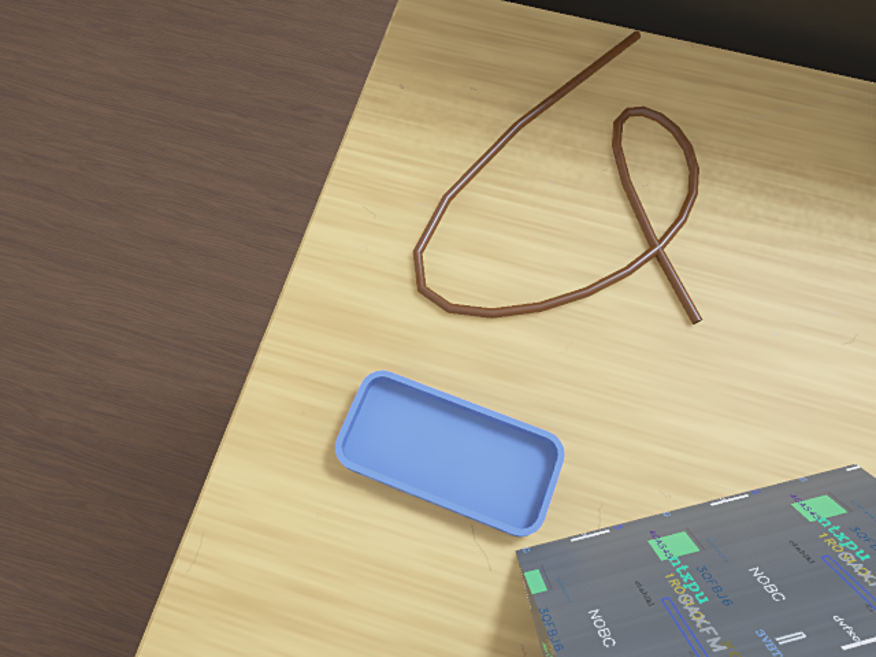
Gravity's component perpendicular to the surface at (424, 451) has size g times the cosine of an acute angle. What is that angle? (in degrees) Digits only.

0

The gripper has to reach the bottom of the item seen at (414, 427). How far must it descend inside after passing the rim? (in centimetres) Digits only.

0.8

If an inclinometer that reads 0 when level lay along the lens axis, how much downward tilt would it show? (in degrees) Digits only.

71

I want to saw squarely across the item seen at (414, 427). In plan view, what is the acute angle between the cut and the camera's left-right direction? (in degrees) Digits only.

67

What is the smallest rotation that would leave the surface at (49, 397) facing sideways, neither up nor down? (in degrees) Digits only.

90

